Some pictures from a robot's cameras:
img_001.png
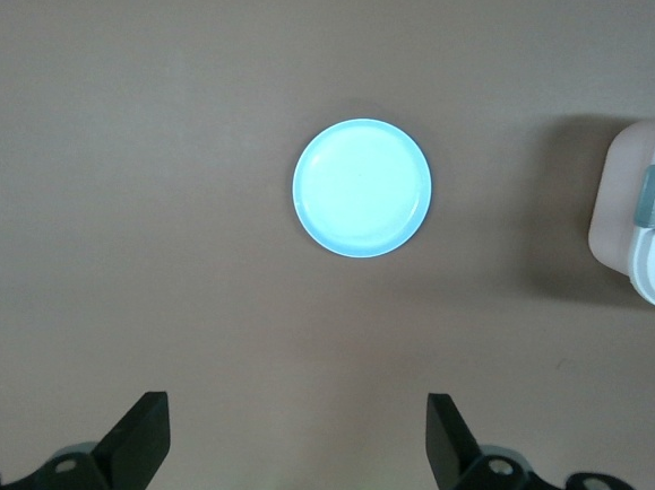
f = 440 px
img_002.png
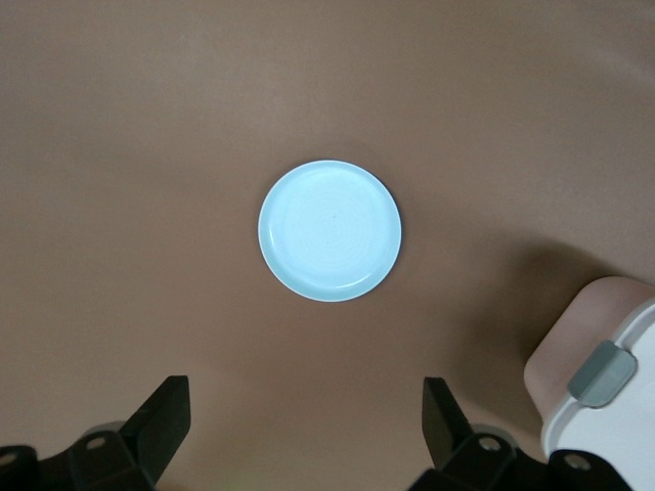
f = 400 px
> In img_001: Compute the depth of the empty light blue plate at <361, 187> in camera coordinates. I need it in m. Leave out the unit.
0.607
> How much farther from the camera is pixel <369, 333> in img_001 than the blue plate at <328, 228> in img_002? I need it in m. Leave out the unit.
0.120
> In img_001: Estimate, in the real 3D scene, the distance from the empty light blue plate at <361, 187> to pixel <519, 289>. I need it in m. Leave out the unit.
0.272
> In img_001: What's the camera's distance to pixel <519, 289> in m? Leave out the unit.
0.630
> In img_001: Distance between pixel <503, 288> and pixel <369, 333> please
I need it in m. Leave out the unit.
0.205
